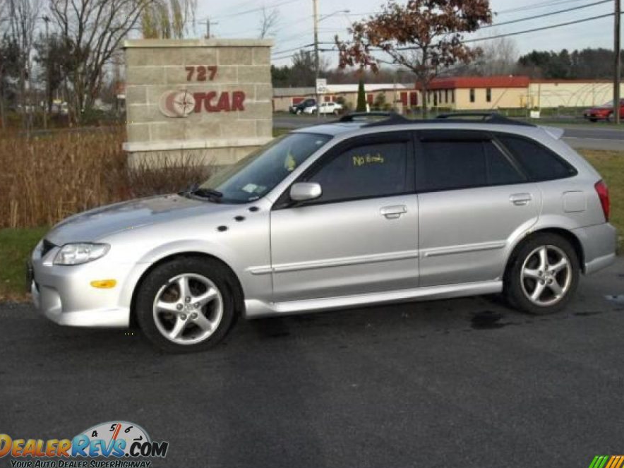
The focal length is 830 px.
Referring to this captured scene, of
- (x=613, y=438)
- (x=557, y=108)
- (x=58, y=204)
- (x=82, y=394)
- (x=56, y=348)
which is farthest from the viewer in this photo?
(x=557, y=108)

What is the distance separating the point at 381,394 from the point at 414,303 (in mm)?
2361

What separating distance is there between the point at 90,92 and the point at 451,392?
1956cm

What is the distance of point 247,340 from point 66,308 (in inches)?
53.3

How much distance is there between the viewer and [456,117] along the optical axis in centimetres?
735

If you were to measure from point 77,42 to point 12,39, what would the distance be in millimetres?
4904

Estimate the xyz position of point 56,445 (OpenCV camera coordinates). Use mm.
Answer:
(-1309, 1084, 4239)

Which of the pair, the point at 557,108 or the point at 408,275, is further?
the point at 557,108

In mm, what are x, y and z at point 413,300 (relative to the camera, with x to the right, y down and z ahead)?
(792, 519, 6443)

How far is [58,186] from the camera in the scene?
1123 centimetres

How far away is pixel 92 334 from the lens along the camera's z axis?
6.41m

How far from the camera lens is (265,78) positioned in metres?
13.8

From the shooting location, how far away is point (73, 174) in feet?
37.1

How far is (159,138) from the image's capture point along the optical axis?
518 inches

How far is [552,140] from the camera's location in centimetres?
706

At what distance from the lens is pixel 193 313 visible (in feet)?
19.0

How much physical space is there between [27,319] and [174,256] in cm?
191

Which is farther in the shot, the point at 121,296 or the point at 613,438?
the point at 121,296

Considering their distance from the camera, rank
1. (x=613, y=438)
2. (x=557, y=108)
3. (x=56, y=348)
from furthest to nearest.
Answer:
(x=557, y=108) → (x=56, y=348) → (x=613, y=438)

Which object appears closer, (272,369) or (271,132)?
(272,369)

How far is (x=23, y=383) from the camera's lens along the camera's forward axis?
526 centimetres

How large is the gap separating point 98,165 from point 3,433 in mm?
7901

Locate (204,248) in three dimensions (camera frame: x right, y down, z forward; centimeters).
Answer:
(-75, 10, 578)
